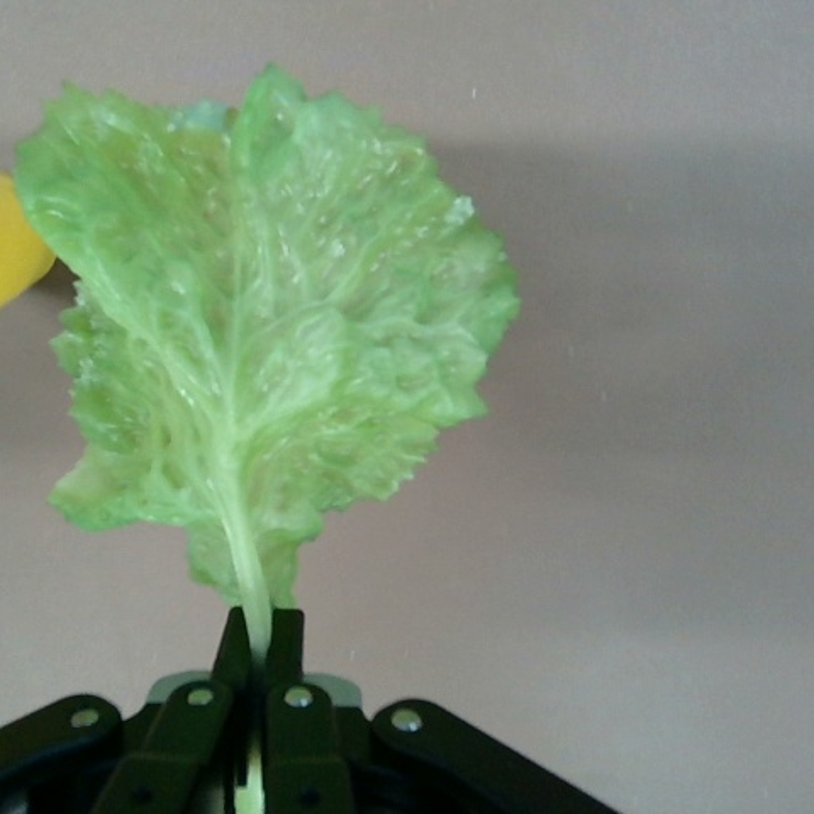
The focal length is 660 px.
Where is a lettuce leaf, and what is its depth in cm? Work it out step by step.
Pixel: (295, 306)
Edges: (37, 134), (404, 477)
Apparent span = sqrt((404 - 37)**2 + (477 - 134)**2) = 502 px
Physical span ~ 12.1 cm
Depth = focal length * physical span / apparent span = 660 * 12.1 / 502 = 15.9 cm
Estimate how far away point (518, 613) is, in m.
0.37
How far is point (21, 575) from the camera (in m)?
0.37
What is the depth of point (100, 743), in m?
0.11
